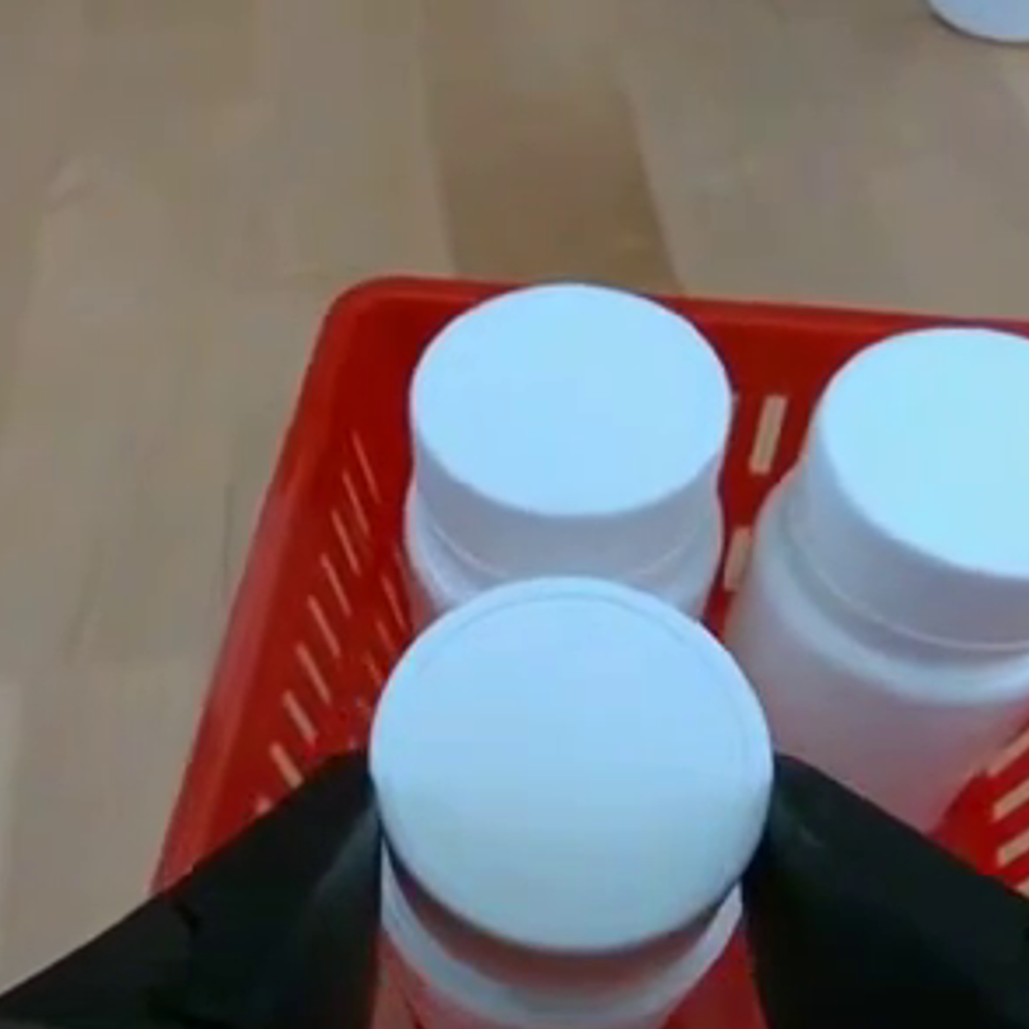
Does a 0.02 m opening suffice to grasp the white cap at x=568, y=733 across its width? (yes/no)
no
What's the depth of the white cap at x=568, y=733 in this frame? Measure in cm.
10.6 cm
